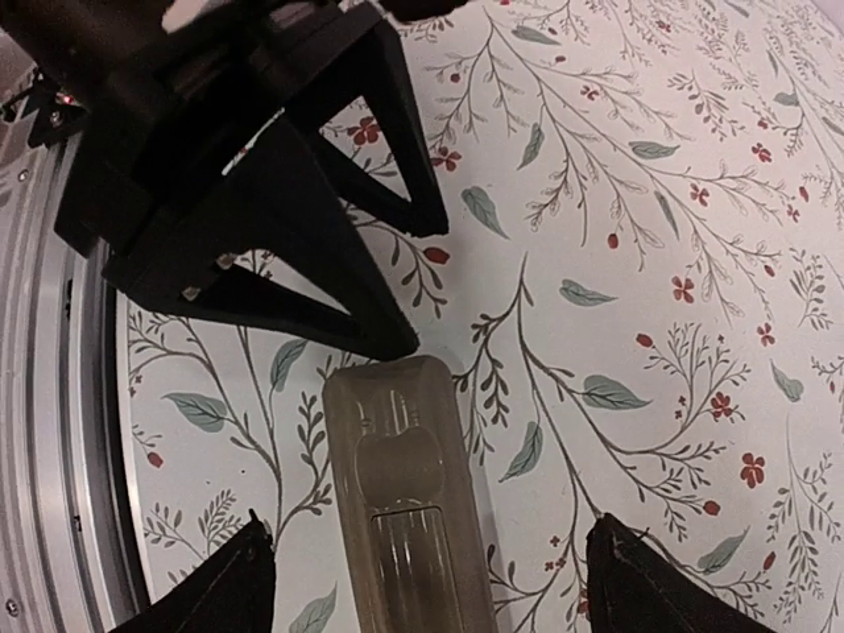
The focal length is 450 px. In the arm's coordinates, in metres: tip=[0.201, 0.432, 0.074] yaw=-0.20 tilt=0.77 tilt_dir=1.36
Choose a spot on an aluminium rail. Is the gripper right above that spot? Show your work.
Aluminium rail: at (53, 396)
Where the gripper would land: (428, 518)
Gap right in the image ≈ -0.192 m
Gap up in the image ≈ 0.039 m
Image right, in the arm's axes = (cos(yaw), sin(yaw)) = (cos(-0.20), sin(-0.20)) = (0.980, -0.199)
Image up, in the arm's axes = (-sin(yaw), cos(yaw)) = (0.199, 0.980)
Move = gap right · image right + gap up · image up = -0.192 · (0.980, -0.199) + 0.039 · (0.199, 0.980) = (-0.180, 0.076) m
Target = tip + move = (0.201, 0.432) + (-0.180, 0.076) = (0.021, 0.508) m
Distance to move = √((-0.180)² + 0.076²) = 0.195 m
Lined up (within 0.02 m)? 0.195 ≥ 0.02, so no
